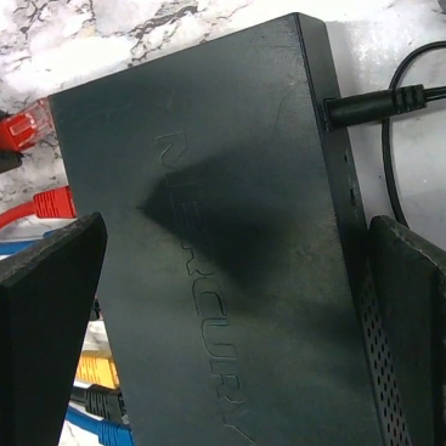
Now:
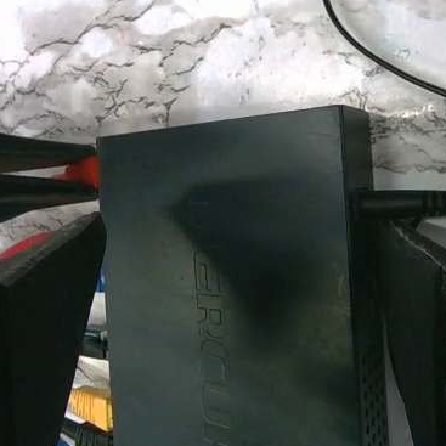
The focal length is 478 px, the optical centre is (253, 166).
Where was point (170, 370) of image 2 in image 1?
[141, 239]
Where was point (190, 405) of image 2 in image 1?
[167, 268]
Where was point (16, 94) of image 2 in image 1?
out of view
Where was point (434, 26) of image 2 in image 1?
out of view
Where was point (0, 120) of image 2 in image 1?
out of view
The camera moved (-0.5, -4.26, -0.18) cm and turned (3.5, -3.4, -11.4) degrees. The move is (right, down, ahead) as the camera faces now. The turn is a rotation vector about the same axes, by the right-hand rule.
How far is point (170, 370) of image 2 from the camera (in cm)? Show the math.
In image 1: (141, 239)
Lens distortion: small
Corrected for the turn = (141, 239) rotated by (-3.5, 3.4, 11.4) degrees = (154, 247)
Disparity in y = 247 - 370 = -123 px
Pixels from centre = 247 - 166 = 81 px
Depth = (focal length × move down - pixels from centre × move ahead) / disparity = (478 × (-4.26) - 81 × (-0.18)) / (-123) = (-2036.28 - (-14.58)) / (-123) = -2021.7 / (-123) = 16.4 cm
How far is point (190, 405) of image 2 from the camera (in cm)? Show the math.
In image 1: (167, 268)
Lens distortion: small
Corrected for the turn = (167, 268) rotated by (-3.5, 3.4, 11.4) degrees = (173, 281)
Disparity in y = 281 - 405 = -124 px
Pixels from centre = 281 - 166 = 115 px
Depth = (focal length × move down - pixels from centre × move ahead) / disparity = (478 × (-4.26) - 115 × (-0.18)) / (-124) = (-2036.28 - (-20.7)) / (-124) = -2015.58 / (-124) = 16.3 cm
